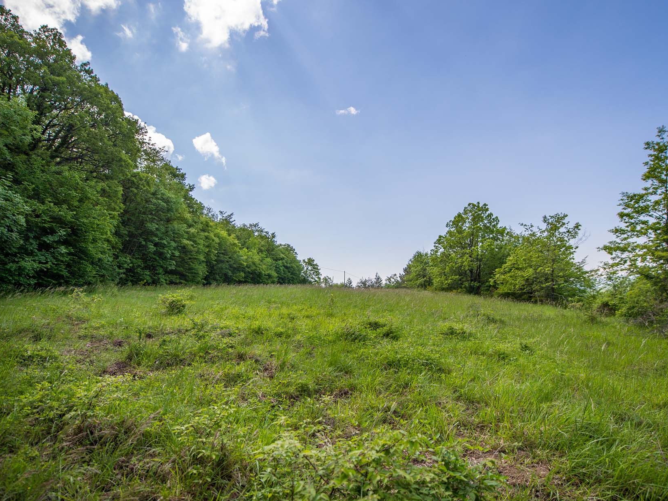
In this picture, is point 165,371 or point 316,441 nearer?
point 316,441

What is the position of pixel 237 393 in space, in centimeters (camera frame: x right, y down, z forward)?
(-113, 170, 301)

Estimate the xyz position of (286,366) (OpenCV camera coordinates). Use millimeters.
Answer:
(-719, 1783, 3863)

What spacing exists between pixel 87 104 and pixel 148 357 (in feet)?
56.7

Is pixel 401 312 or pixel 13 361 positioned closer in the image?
pixel 13 361

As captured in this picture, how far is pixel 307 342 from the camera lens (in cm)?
497

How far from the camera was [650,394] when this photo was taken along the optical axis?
313 cm

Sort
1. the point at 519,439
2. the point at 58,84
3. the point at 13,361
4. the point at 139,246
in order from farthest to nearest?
the point at 139,246 → the point at 58,84 → the point at 13,361 → the point at 519,439

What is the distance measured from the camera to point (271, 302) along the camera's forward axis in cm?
930

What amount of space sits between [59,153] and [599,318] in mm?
25188

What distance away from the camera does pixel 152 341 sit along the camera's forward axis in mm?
4552

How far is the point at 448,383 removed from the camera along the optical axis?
3410mm

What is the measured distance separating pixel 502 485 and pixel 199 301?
9.31 m

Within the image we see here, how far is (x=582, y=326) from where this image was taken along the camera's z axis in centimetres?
746

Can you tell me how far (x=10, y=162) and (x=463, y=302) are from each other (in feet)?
65.2

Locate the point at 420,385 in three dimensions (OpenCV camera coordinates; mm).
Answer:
(1181, 1824, 3352)

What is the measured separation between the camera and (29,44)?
12090 mm

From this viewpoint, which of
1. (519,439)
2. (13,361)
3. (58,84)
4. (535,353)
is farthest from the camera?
(58,84)

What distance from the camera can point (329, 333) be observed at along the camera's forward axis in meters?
5.29

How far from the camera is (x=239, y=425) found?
2392 millimetres

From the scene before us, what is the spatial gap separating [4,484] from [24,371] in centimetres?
207

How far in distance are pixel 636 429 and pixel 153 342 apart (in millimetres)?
6523
